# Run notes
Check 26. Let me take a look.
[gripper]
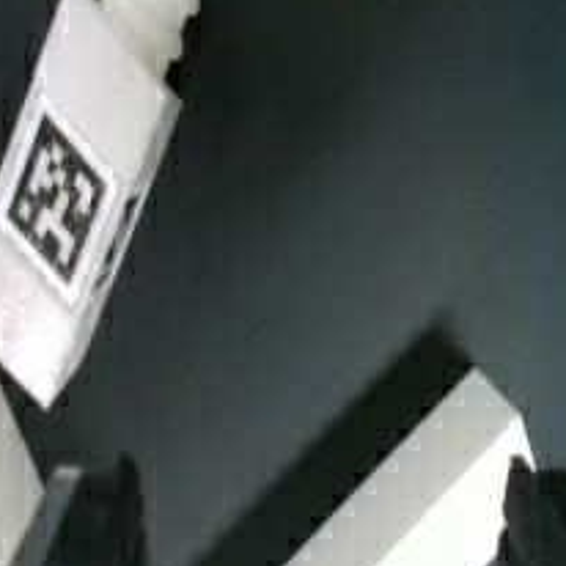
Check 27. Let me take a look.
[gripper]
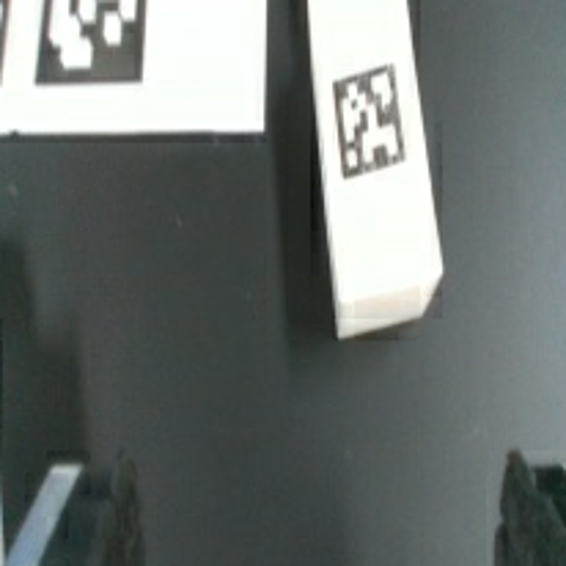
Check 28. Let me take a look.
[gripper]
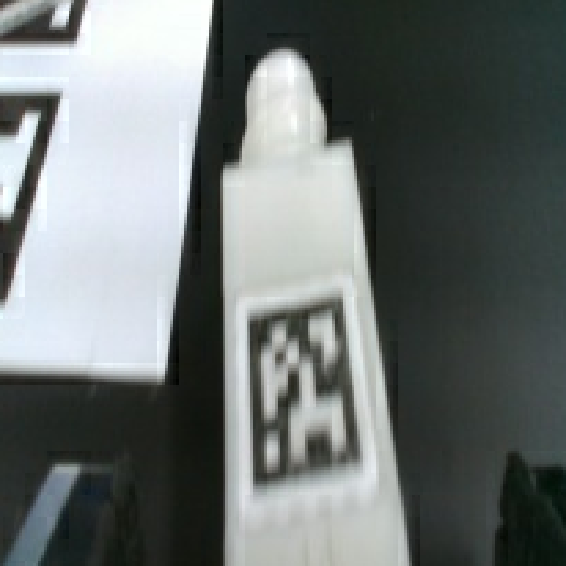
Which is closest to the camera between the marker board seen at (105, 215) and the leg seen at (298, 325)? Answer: The leg.
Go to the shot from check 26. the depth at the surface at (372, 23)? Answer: 14.9 cm.
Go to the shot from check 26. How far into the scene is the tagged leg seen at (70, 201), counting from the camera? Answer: 12.0 cm.
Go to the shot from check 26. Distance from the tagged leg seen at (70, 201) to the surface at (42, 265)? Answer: 1.2 cm.
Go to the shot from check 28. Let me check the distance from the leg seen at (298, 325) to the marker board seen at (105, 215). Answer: 7.9 cm.
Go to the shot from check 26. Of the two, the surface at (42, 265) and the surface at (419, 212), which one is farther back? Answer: The surface at (419, 212).
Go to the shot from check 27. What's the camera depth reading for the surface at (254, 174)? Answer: 16.8 cm.
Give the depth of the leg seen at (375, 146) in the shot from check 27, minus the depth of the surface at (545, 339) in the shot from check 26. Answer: -3.3 cm.
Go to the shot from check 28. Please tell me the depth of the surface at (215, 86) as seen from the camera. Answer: 15.1 cm.
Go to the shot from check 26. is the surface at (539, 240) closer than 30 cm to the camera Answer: Yes.
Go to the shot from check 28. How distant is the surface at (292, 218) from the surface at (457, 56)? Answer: 8.8 cm.
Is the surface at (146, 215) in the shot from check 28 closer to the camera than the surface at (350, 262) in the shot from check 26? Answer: Yes.
